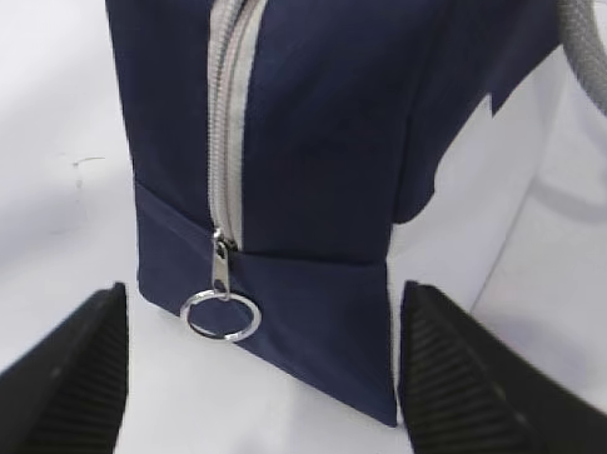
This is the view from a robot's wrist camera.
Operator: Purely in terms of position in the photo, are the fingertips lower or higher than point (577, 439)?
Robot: higher
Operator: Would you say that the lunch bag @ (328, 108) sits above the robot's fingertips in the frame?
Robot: yes
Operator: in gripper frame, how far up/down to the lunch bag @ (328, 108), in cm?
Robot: up: 2.7cm
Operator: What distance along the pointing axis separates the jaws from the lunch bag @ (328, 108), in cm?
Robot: 6.0cm
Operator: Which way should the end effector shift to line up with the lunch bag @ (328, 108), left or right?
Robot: right
